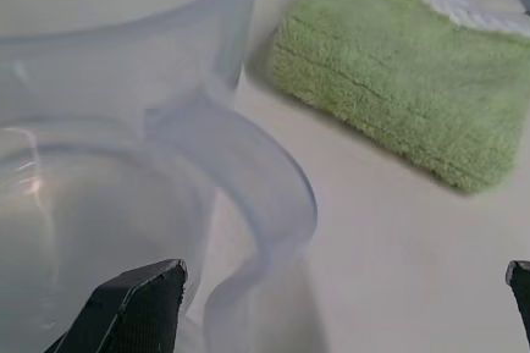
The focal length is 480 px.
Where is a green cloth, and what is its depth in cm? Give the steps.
Position in the image: (409, 73)
Edge pixels: (290, 4), (521, 124)
Apparent size = sqrt((521 - 290)^2 + (124 - 4)^2) = 260 px
Physical size ≈ 12.4 cm
Depth = focal length * physical size / apparent size = 480 * 12.4 / 260 = 22.9 cm
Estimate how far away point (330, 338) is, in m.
0.165
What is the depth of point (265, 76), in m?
0.241
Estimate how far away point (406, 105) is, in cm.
21.9
